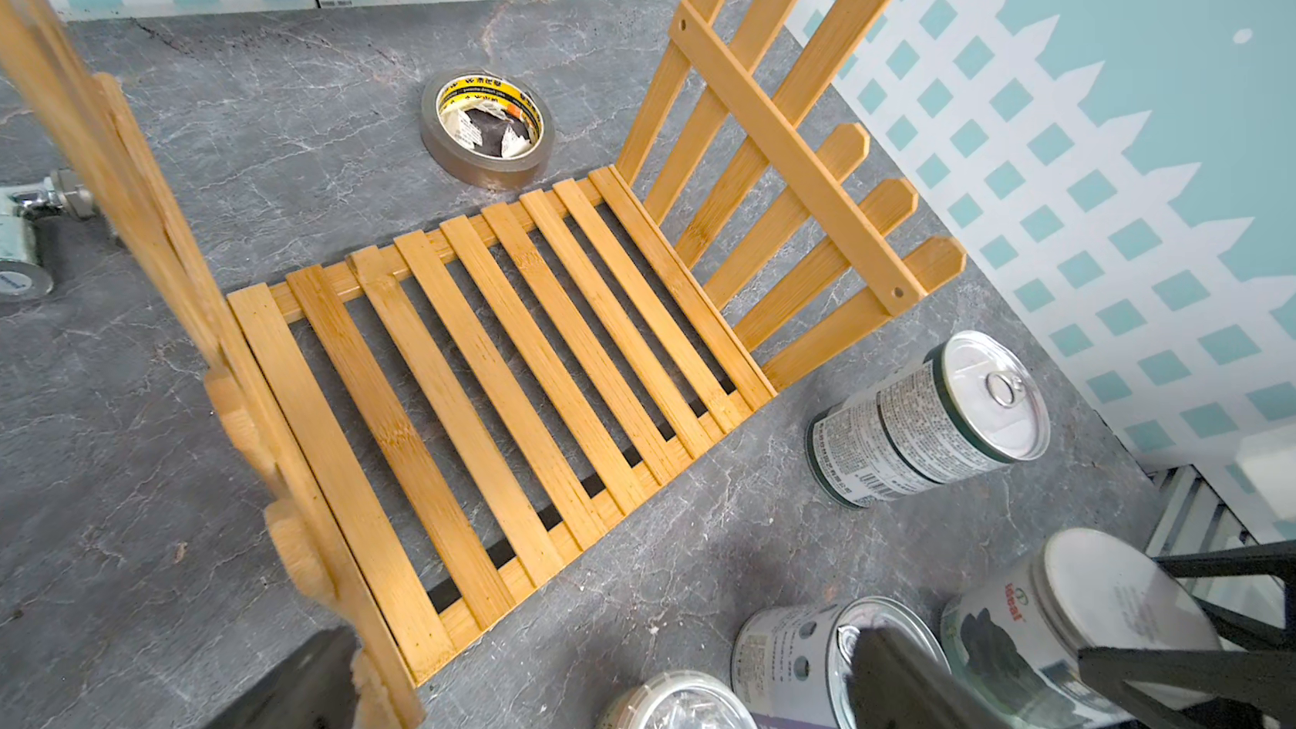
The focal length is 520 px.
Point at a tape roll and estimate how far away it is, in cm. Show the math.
Position in the image: (479, 109)
Opposite edges: (420, 108), (551, 150)
Span in pixels = sqrt((551 - 420)^2 + (150 - 108)^2) = 138 px
Physical span: about 9.8 cm
Depth = focal length * physical span / span in pixels = 520 * 9.8 / 138 = 36.9 cm
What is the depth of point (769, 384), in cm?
36.8
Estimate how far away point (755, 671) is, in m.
0.28
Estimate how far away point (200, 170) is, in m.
0.32
